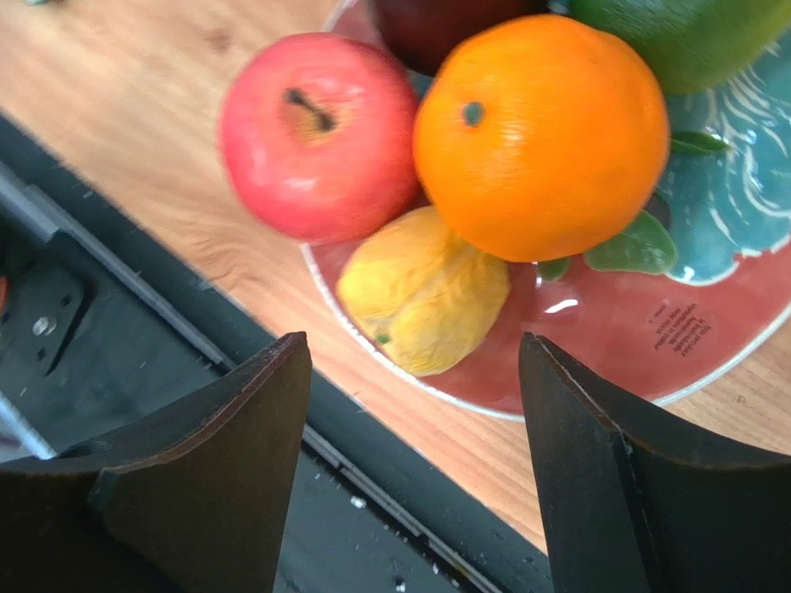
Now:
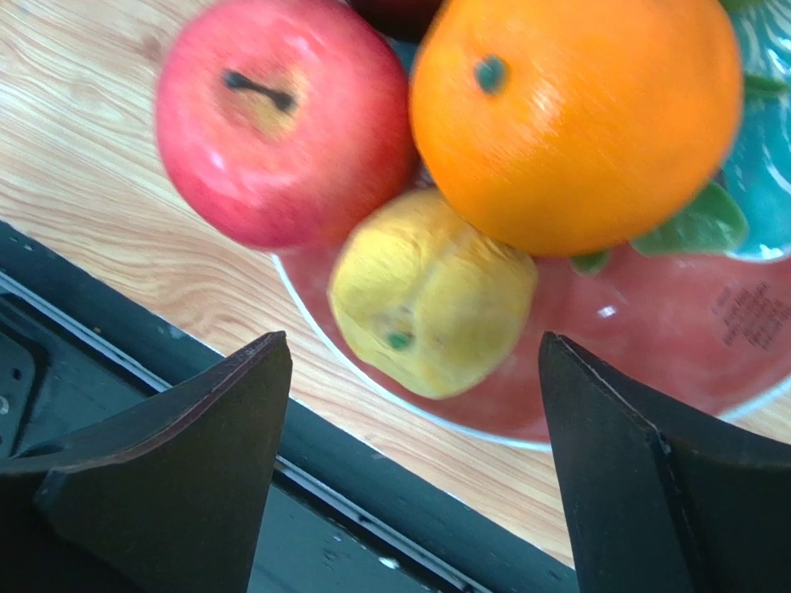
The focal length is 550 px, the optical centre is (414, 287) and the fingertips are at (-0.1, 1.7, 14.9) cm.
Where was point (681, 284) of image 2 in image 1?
[626, 296]
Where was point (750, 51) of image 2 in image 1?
[709, 112]
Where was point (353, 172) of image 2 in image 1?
[371, 185]
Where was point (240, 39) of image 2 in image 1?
[296, 65]
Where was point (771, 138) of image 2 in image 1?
[717, 186]
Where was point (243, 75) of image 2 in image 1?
[295, 95]
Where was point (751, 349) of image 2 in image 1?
[673, 355]
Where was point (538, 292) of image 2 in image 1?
[511, 290]
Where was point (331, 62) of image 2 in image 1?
[362, 98]
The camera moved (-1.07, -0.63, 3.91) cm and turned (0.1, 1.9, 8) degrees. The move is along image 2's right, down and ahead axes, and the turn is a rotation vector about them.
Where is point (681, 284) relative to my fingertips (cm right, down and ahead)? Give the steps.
In image 1: (626, 296)
Lens distortion: small
Corrected for the turn = (626, 296) rotated by (-0.1, -1.9, -8) degrees = (605, 269)
Shift in x = 605 - 681 = -76 px
Pixels from centre = 605 - 414 = 191 px
Depth = (focal length * move right - pixels from centre * move ahead) / shift = (550 * (-1.07) - 191 * 3.91) / (-76) = (-588.5 - 746.81) / (-76) = -1335.31 / (-76) = 17.6 cm
Right of the camera = (x - centre x) * depth / focal length = (681 - 414) * 17.6 / 550 = 8.5 cm
Down from the camera = (y - centre y) * depth / focal length = (284 - 287) * 17.6 / 550 = -0.1 cm
Offset = (right, down, depth) - fingertips = (8.5, -0.1, 17.6) - (-0.1, 1.7, 14.9) = (8.6, -1.8, 2.7) cm
Between the fingers? no
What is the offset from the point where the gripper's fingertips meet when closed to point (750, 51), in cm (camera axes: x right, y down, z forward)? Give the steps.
In image 1: (709, 112)
Lens distortion: small
Corrected for the turn = (709, 112) rotated by (-0.1, -1.9, -8) degrees = (659, 78)
Shift in x = 659 - 750 = -91 px
Pixels from centre = 659 - 414 = 245 px
Depth = (focal length * move right - pixels from centre * move ahead) / shift = (550 * (-1.07) - 245 * 3.91) / (-91) = (-588.5 - 957.95) / (-91) = -1546.45 / (-91) = 17.0 cm
Right of the camera: about 10.5 cm
Down from the camera: about -7.4 cm
Offset = (right, down, depth) - fingertips = (10.5, -7.4, 17.0) - (-0.1, 1.7, 14.9) = (10.6, -9.1, 2.1) cm
Between the fingers? no
